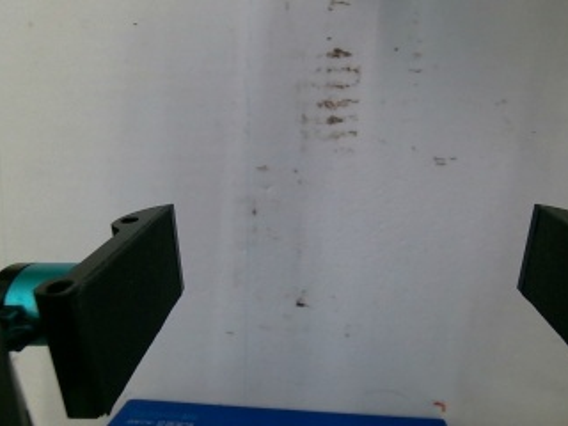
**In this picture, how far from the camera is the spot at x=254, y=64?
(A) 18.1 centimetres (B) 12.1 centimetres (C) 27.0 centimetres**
C

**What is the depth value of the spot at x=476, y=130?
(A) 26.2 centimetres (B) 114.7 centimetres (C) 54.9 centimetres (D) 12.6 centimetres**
A

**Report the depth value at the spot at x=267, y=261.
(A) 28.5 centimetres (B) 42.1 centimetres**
A

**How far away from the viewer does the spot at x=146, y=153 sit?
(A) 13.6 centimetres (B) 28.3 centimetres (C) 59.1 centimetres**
B

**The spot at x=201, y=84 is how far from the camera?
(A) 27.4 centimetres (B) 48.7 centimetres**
A

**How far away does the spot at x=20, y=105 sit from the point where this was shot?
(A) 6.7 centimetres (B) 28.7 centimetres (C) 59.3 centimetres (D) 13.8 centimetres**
B

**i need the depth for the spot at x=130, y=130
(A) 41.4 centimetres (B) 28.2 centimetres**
B

